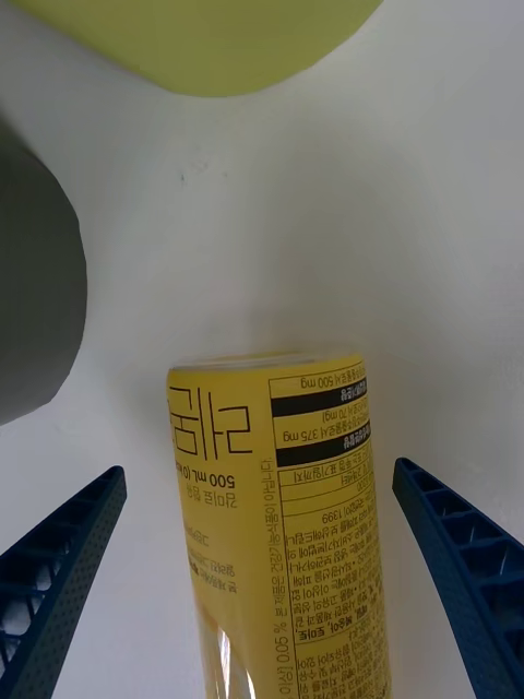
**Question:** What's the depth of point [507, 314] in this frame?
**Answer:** 141 millimeters

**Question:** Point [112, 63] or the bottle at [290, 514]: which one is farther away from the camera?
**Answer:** point [112, 63]

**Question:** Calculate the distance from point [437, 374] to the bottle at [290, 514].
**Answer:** 75 millimeters

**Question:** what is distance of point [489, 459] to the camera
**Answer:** 148 millimeters

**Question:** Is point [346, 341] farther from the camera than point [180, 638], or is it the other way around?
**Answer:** point [180, 638]

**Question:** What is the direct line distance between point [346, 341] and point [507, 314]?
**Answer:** 54 millimeters

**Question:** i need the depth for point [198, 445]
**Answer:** 119 millimeters

